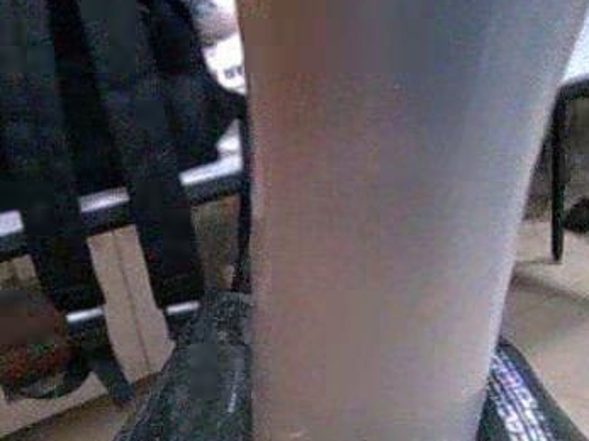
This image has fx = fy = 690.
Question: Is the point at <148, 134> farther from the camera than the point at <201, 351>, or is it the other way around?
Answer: The farther one is the point at <148, 134>.

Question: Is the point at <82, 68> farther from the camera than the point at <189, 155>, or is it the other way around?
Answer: The farther one is the point at <189, 155>.

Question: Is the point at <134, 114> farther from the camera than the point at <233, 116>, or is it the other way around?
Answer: The farther one is the point at <233, 116>.

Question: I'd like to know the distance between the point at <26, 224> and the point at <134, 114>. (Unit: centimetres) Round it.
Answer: I get 11 cm.

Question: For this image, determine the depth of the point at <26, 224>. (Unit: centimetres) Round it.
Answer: That's 50 cm.

